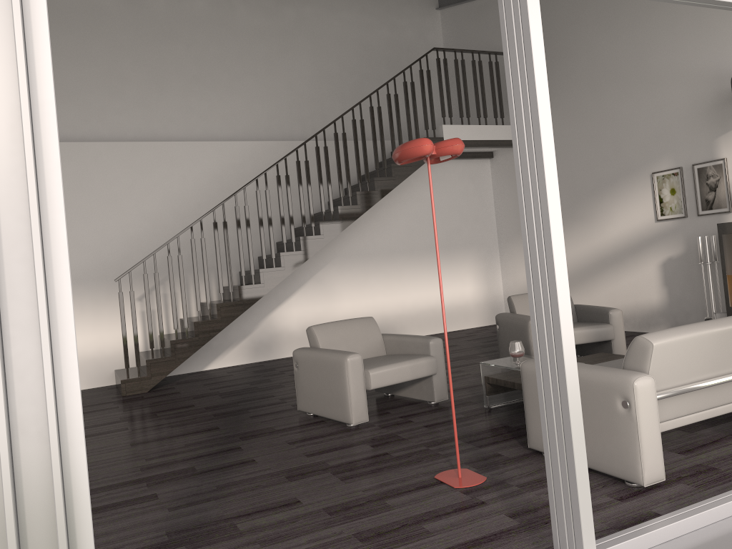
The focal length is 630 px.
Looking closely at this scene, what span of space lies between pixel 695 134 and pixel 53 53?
26.8 feet

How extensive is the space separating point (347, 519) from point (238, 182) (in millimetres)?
6230

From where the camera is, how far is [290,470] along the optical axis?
3765mm

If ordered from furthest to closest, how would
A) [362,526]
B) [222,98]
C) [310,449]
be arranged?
[222,98], [310,449], [362,526]

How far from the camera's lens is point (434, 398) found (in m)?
5.02

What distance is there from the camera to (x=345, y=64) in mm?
10470

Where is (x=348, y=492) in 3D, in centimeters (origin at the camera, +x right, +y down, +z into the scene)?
(-9, 127, 331)

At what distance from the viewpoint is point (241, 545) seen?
2786mm

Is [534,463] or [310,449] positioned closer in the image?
[534,463]

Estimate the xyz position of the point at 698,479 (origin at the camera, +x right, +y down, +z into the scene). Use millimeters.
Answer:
(1594, 1099, 3035)

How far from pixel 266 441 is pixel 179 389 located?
2.82 meters

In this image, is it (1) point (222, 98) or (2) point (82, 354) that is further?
(1) point (222, 98)

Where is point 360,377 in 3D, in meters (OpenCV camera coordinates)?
(-0.04, 0.93, 4.61)

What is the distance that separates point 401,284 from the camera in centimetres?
953

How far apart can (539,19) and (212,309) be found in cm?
609

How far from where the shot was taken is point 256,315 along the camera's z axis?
8.56 metres

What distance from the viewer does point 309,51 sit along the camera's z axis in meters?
10.2

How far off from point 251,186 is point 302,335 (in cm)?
218

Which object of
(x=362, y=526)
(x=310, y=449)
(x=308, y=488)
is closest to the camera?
(x=362, y=526)

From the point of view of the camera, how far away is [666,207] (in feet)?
24.2

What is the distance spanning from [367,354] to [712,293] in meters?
3.80

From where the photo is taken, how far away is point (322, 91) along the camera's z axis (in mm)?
10260

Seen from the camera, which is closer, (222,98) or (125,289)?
(125,289)
